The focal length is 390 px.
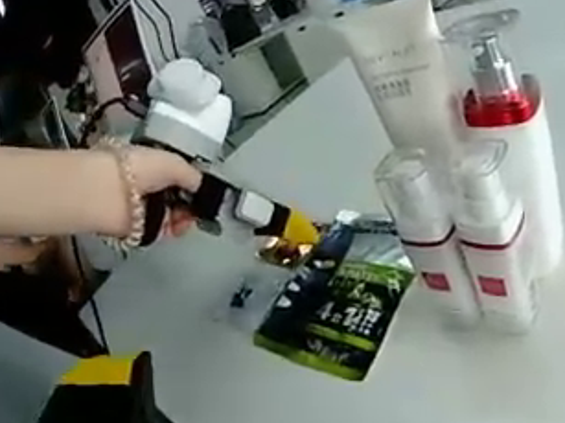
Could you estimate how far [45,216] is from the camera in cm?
21.0

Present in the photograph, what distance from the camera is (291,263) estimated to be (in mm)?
368

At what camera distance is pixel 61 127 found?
4.457ft

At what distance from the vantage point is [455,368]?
0.20m

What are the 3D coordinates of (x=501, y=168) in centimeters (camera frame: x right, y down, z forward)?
(8.9, -1.7, 14.0)

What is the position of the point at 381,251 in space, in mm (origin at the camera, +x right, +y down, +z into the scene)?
(80, 33, 308)

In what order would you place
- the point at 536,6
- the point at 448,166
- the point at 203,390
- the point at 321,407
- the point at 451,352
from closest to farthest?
the point at 448,166 → the point at 451,352 → the point at 321,407 → the point at 203,390 → the point at 536,6

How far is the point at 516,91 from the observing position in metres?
0.15

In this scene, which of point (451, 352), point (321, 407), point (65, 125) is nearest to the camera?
point (451, 352)

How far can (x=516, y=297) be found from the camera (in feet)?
0.55

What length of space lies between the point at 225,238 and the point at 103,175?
0.854 feet

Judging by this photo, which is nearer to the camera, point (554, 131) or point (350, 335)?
point (350, 335)

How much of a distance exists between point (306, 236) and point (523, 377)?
22.3 cm

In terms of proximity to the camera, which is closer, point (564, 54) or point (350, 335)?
point (350, 335)

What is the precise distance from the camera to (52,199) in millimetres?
211

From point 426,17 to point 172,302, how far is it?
0.39 metres

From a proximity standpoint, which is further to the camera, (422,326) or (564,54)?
(564,54)

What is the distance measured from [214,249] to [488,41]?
0.40 meters

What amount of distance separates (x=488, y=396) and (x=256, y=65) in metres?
3.59

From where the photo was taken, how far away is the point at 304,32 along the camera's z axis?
2822mm

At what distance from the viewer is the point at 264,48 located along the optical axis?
3449 mm

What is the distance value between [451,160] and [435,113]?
0.150 feet

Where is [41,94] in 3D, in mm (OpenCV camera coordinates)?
(-1100, -468, 1421)
